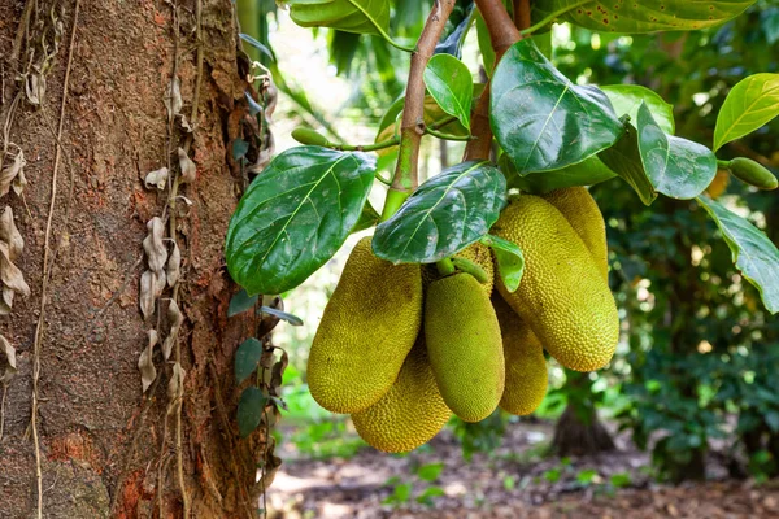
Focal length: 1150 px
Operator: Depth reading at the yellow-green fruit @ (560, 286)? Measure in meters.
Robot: About 1.75 m
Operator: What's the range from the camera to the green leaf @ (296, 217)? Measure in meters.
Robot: About 1.60 m
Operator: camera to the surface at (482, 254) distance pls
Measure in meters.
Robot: About 1.81 m
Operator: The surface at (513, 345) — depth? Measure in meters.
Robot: About 1.90 m
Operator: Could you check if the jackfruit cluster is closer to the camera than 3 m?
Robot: Yes
